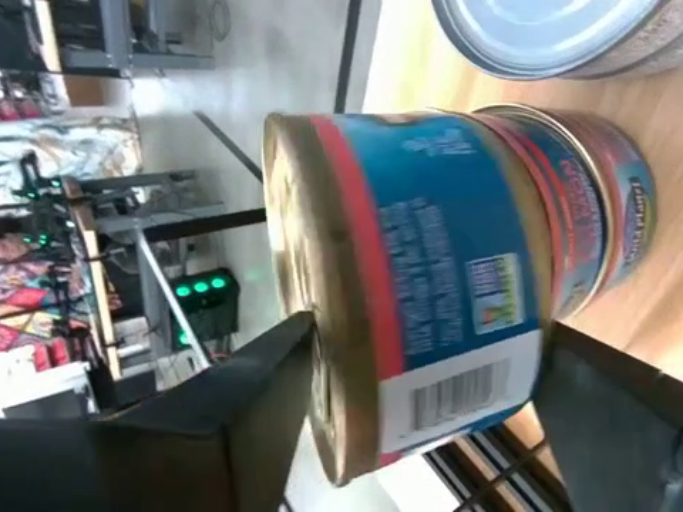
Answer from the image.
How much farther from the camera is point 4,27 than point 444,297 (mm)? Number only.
2390
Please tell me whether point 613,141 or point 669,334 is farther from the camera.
point 669,334
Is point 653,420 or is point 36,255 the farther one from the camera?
point 36,255
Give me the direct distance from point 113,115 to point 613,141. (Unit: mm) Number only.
4300
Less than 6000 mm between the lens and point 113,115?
yes
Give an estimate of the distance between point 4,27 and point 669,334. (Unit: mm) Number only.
3181
